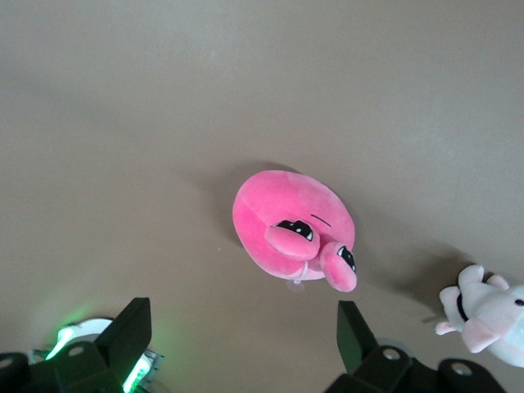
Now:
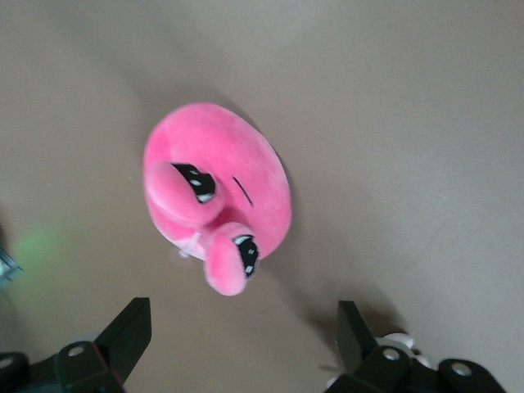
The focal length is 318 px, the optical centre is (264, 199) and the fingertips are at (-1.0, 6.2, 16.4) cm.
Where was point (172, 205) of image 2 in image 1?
[298, 250]
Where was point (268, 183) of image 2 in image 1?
[331, 207]
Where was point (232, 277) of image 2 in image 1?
[349, 277]
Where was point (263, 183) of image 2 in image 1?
[329, 208]
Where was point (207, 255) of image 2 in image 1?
[325, 272]
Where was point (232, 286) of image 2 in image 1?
[351, 283]
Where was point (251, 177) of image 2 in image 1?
[320, 208]
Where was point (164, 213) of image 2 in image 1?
[294, 258]
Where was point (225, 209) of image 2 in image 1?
[320, 237]
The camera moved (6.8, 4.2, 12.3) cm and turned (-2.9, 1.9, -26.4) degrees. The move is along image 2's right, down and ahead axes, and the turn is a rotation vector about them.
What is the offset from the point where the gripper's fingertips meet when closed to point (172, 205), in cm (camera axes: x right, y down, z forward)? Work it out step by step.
Match in image 1: (298, 250)
Lens distortion: small
With the camera's turn undone = (298, 250) rotated by (2.9, -1.9, 26.4) degrees = (265, 241)
Parallax in x = 265 - 172 = 93 px
Pixels from centre = 265 - 264 = 1 px
Depth = (focal length · move right - pixels from centre · move ahead) / parallax = (318 · 6.8 - 1 · 12.3) / 93 = (2162.4 - 12.3) / 93 = 2150.1 / 93 = 23.1 cm
Right of the camera = (x - centre x) · depth / focal length = (172 - 264) · 23.1 / 318 = -6.7 cm
Down from the camera = (y - centre y) · depth / focal length = (205 - 199) · 23.1 / 318 = 0.4 cm
Offset = (right, down, depth) - fingertips = (-6.7, 0.4, 23.1) - (-1.0, 6.2, 16.4) = (-5.7, -5.8, 6.7) cm
Would the fingertips close on that exact spot? no
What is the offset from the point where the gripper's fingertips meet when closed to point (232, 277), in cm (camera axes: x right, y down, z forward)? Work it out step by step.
Match in image 1: (349, 277)
Lens distortion: small
With the camera's turn undone = (349, 277) rotated by (2.9, -1.9, 26.4) degrees = (298, 287)
Parallax in x = 298 - 232 = 66 px
Pixels from centre = 298 - 264 = 34 px
Depth = (focal length · move right - pixels from centre · move ahead) / parallax = (318 · 6.8 - 34 · 12.3) / 66 = (2162.4 - 418.2) / 66 = 1744.2 / 66 = 26.4 cm
Right of the camera = (x - centre x) · depth / focal length = (232 - 264) · 26.4 / 318 = -2.7 cm
Down from the camera = (y - centre y) · depth / focal length = (277 - 199) · 26.4 / 318 = 6.5 cm
Offset = (right, down, depth) - fingertips = (-2.7, 6.5, 26.4) - (-1.0, 6.2, 16.4) = (-1.7, 0.3, 10.0) cm
Would the fingertips close on that exact spot? no
